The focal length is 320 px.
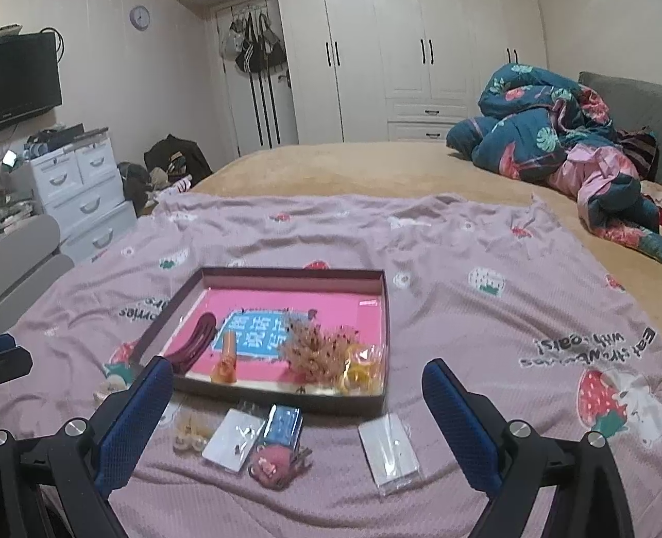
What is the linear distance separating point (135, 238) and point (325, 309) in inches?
21.65

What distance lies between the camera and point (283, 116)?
3076 millimetres

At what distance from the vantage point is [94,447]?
0.170 ft

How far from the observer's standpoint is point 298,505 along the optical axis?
208 mm

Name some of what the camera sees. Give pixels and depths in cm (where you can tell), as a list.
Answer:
- pearl clip (190, 433): 26.1 cm
- dark shallow tray (286, 398): 28.7 cm
- dark red hair clip (198, 343): 38.4 cm
- grey headboard (661, 132)
- clear packet (391, 452)
- white card packet (231, 438): 26.2 cm

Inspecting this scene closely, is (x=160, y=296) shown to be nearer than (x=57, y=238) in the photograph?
Yes

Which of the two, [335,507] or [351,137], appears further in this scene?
[351,137]

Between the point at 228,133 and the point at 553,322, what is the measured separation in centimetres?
361.9

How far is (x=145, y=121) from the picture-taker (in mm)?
1984

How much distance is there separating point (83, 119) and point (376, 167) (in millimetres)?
1820

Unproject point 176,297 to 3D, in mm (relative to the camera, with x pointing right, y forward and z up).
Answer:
(-233, 438, -42)

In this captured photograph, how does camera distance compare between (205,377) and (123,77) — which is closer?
(205,377)

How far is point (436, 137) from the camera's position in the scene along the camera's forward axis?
8.198 ft

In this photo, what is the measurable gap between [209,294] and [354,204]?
418 millimetres

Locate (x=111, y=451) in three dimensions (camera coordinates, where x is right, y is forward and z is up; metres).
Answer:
(-0.053, 0.055, -0.046)

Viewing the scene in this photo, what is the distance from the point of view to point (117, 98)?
5.348ft

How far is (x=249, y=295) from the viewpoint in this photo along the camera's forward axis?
0.49m

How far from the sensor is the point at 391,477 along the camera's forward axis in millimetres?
221
